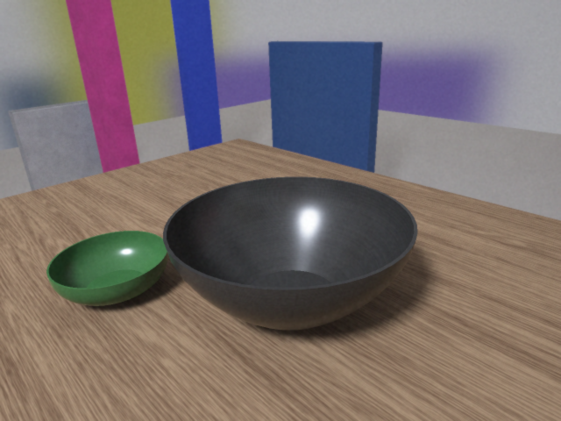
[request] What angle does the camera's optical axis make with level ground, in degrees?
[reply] 24
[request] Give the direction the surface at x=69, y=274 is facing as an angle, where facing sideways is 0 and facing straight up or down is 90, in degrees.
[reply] 42
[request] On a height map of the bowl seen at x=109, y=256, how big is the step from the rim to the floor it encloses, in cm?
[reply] 2.5
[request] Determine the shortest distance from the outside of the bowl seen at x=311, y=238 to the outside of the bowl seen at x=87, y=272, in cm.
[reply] 2.4
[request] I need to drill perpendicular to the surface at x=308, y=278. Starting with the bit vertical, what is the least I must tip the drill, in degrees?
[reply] 0
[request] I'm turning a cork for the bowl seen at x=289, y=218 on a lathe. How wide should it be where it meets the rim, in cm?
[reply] 15.4
